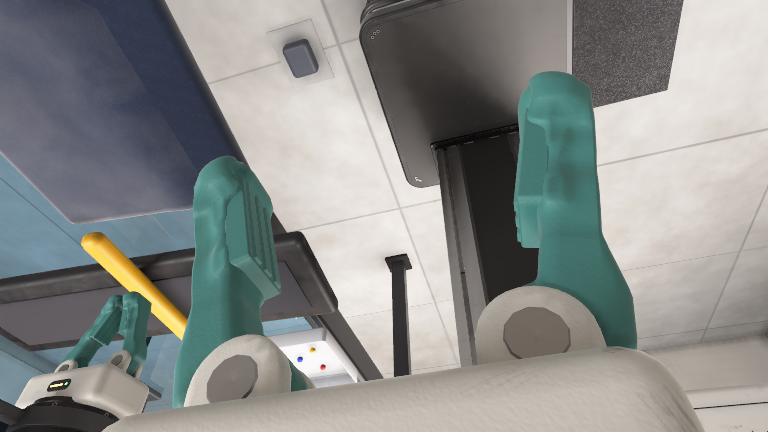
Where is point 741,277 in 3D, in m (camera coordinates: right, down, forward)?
(1.479, 0.254, 1.793)

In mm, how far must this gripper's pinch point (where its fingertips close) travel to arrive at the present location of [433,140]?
908

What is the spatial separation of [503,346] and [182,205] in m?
0.462

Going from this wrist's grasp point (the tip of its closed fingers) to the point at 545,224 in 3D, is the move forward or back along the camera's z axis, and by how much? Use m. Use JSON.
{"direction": "back", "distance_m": 0.041}

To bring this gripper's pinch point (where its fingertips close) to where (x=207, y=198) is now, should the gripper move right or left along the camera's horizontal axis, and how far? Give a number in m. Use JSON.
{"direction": "left", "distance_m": 0.045}

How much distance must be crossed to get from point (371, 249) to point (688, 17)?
3.823ft

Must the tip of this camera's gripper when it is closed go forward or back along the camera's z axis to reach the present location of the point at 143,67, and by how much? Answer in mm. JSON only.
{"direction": "forward", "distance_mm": 249}

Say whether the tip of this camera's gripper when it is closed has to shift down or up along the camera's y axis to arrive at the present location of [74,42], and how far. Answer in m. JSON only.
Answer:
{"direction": "up", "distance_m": 0.118}

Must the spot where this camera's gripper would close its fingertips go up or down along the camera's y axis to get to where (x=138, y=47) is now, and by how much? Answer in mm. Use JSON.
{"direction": "up", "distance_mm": 121}

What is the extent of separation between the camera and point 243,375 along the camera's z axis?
0.073m

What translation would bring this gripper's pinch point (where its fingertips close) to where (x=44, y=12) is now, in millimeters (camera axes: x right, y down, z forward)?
(-256, -134, 205)

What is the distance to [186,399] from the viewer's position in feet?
0.241

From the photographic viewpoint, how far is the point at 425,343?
7.089 ft

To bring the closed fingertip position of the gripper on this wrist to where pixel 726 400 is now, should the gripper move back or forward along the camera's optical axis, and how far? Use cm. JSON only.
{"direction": "forward", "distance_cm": 17.8}

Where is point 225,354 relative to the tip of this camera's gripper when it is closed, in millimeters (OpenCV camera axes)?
(-28, 44, -44)

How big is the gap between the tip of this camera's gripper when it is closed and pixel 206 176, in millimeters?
48

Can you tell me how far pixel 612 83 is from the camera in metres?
1.171

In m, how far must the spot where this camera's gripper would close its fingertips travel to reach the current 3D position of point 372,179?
1.295

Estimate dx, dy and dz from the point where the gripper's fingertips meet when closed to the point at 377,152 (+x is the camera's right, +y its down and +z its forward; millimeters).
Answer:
(-20, -177, 1214)

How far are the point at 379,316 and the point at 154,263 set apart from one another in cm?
152.2
